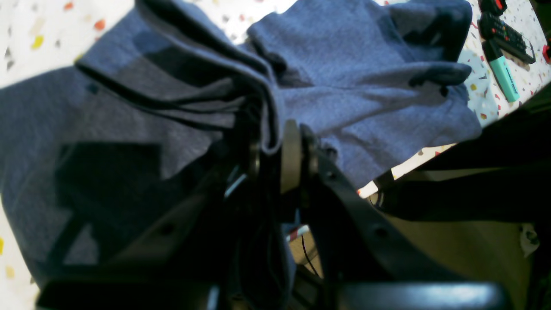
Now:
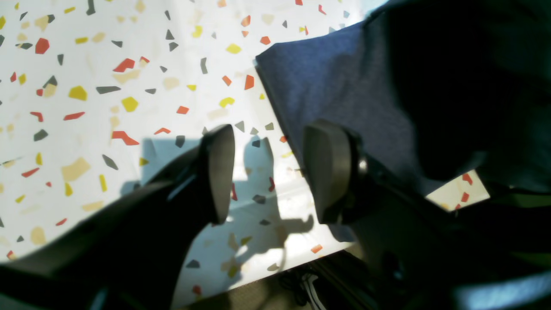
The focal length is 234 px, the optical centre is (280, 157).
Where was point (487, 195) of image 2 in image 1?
[376, 188]
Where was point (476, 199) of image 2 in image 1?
[367, 193]
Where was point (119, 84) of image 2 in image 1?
out of view
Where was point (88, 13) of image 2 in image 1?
out of view
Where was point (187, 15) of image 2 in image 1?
[15, 21]
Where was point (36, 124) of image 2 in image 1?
out of view
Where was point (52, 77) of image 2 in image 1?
out of view
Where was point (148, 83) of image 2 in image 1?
out of view
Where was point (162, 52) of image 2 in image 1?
out of view
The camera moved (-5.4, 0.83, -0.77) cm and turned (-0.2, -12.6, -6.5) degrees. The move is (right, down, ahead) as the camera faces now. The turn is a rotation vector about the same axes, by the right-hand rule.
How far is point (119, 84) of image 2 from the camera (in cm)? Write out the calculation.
Same point in image 1: out of view, so can't triangulate
Depth ≈ 18.4 cm
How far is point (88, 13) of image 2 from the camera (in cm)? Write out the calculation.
Same point in image 1: out of view, so can't triangulate
Depth ≈ 18.7 cm
